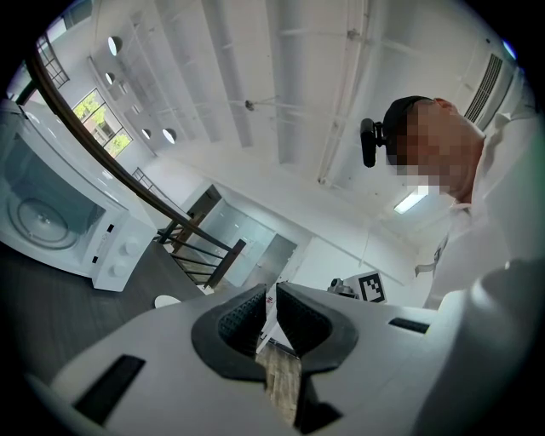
the depth at the point at (199, 187)?
a: 386 centimetres b: 1537 centimetres c: 770 centimetres
Answer: a: 386 centimetres
which one closer to camera, the point at (359, 233) or the plate near (168, 301)?
a: the point at (359, 233) b: the plate near (168, 301)
Answer: b: the plate near (168, 301)
Next: the point at (312, 156) or the point at (312, 106), which is closer to the camera?
a: the point at (312, 156) b: the point at (312, 106)
Answer: b: the point at (312, 106)
At what distance from the camera does the point at (363, 238) appear?
a: 505 centimetres b: 121 centimetres c: 1030 centimetres d: 247 centimetres
Answer: d: 247 centimetres
As seen in the photo, which lies farther from the camera: the point at (173, 248) or the point at (341, 269)?
a: the point at (173, 248) b: the point at (341, 269)
Answer: a: the point at (173, 248)
